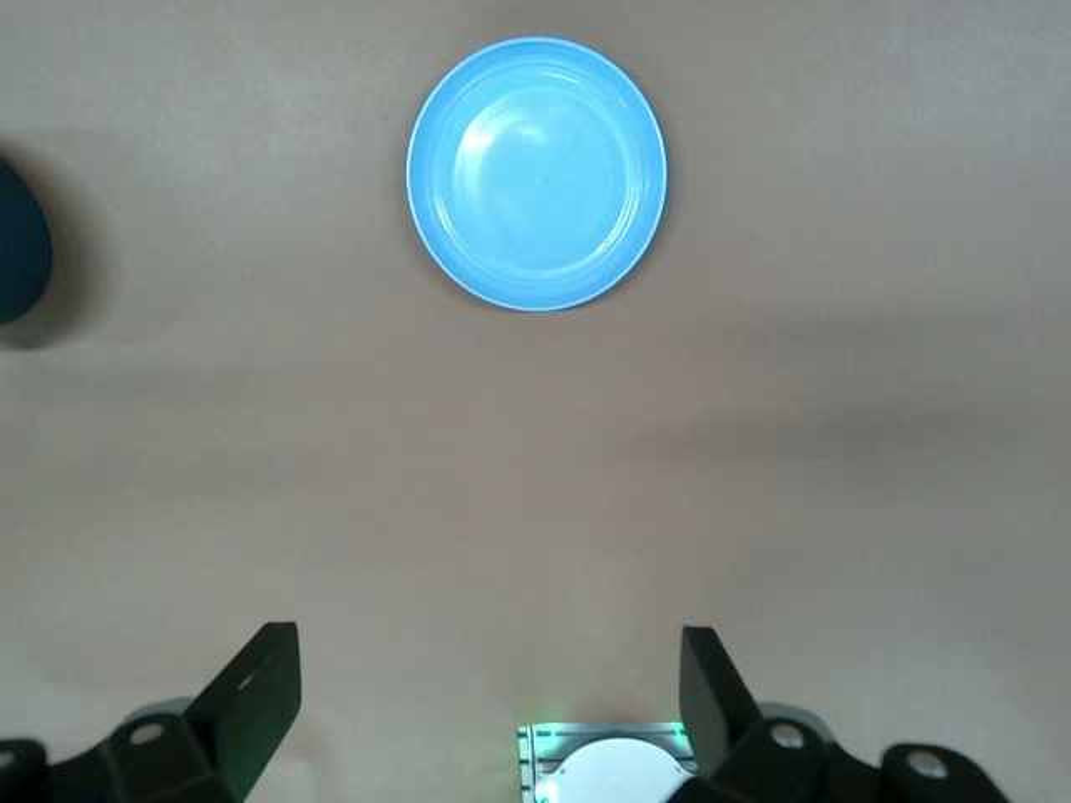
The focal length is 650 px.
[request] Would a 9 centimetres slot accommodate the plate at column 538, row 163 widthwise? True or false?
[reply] False
